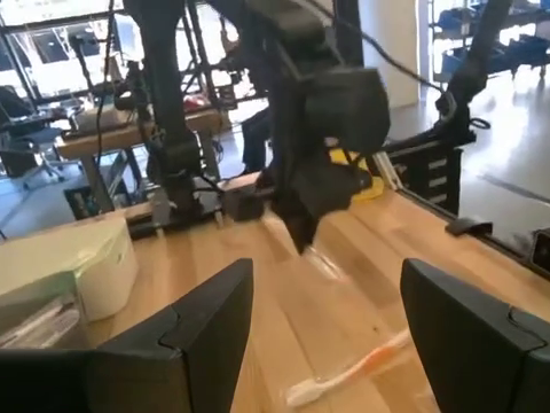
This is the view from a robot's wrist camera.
- dist the point at (174, 221) to the point at (138, 191) in inches? No need to be exact.
= 91
- I'm wondering how far the point at (199, 248) is from the point at (160, 129). Answer in inches. No need to be exact.
= 8
- Which is closer to where the photo was taken from, the point at (520, 119) or the point at (174, 221)?
= point at (174, 221)
- Estimate how far the point at (277, 75) lies from the point at (520, 119) in the physical scene. Answer in inches. No need to be exact.
= 159
- Going by depth from the camera, is the point at (28, 299) the nearer one relative to the point at (138, 191)? (yes/no)
= yes
- Please report the distance between the lens and the point at (160, 129). Answer in inches. No need to be exact.
= 24
